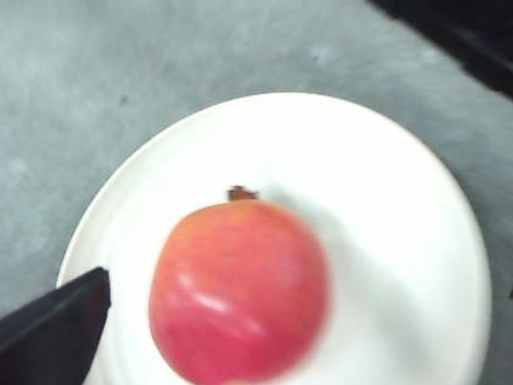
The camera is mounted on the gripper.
Input: What's the minimum gripper opening that fits around the pomegranate? Use mm.
Output: 72mm
Input: How long would a straight line from the white plate at pixel (421, 228) to the grey bench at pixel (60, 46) be? Use mm.
Output: 269mm
Input: Estimate depth: the grey bench. Use mm.
Output: 368mm
Input: Checking: how far is the pomegranate from my camera right now? Use mm.
Output: 206mm
